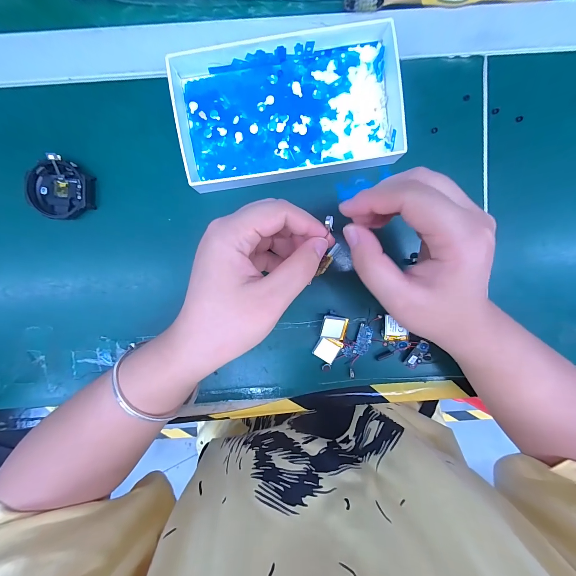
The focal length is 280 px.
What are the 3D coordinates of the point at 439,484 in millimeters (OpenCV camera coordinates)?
(109, 141, 199)

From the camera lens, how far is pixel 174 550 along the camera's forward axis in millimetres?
188

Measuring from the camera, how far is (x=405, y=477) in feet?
0.685

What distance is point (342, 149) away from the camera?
236mm

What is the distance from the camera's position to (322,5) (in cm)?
24.1

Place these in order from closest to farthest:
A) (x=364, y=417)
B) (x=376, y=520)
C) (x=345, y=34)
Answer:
(x=376, y=520)
(x=345, y=34)
(x=364, y=417)

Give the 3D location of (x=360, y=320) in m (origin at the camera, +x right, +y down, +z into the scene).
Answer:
(0.067, 0.029, 0.254)

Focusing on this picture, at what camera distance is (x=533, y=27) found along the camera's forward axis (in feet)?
0.785

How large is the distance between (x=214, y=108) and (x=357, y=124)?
12.3 cm

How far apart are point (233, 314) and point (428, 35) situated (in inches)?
11.11

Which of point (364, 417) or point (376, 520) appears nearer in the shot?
point (376, 520)

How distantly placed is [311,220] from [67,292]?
232 mm

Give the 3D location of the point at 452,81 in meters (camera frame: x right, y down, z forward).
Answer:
(0.142, -0.178, 0.240)

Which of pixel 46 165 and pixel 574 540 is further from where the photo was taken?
pixel 46 165

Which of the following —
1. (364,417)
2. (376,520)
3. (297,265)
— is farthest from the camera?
(364,417)

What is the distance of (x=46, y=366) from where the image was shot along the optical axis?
25.6cm

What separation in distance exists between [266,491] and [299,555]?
0.042 metres

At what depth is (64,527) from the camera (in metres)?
0.182

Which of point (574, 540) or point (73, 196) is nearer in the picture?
point (574, 540)

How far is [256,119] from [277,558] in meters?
0.320

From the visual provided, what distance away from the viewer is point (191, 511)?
0.700 ft

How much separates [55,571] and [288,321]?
21.4 cm

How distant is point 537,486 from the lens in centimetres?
22.0
